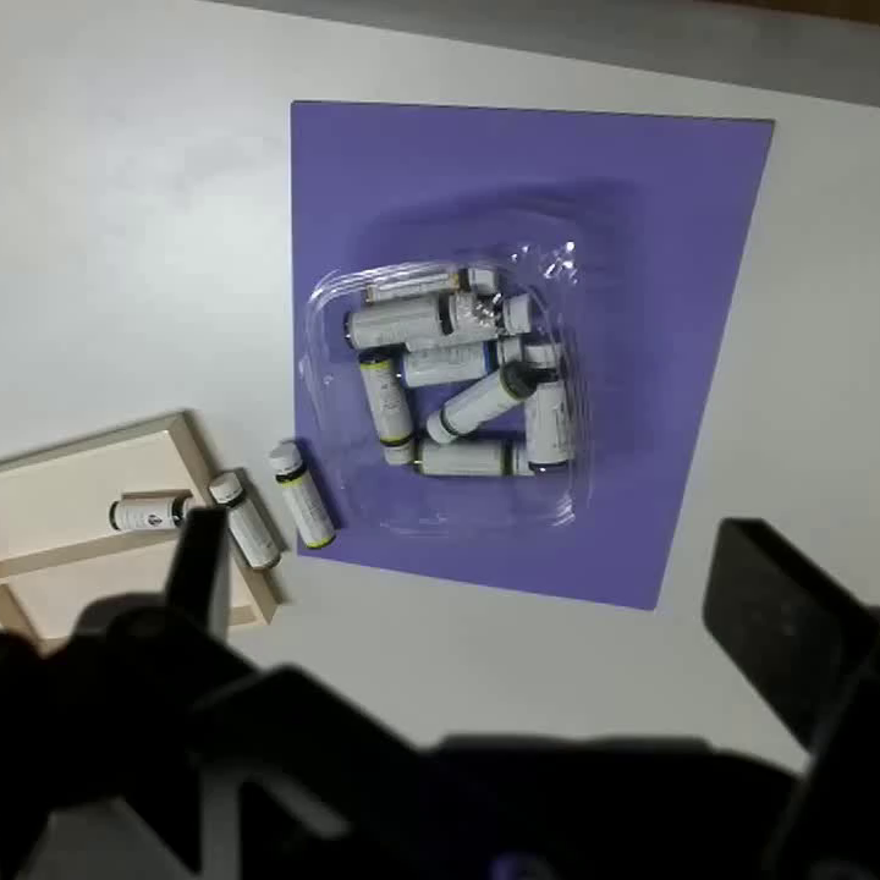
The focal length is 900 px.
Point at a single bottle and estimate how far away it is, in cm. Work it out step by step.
Pixel: (302, 496)
Opposite edges: (280, 441), (323, 547)
Span in the image = sqrt((323 - 280)^2 + (547 - 441)^2) = 114 px
True span ≈ 8.4 cm
Distance from the camera = focal length * true span / span in the image = 900 * 8.4 / 114 = 66.3 cm
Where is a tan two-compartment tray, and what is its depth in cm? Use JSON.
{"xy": [47, 489], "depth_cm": 72.5}
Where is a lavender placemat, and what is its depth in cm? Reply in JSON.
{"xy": [667, 246], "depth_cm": 50.9}
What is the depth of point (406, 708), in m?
0.74
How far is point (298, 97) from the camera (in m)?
0.52
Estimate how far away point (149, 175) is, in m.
0.57
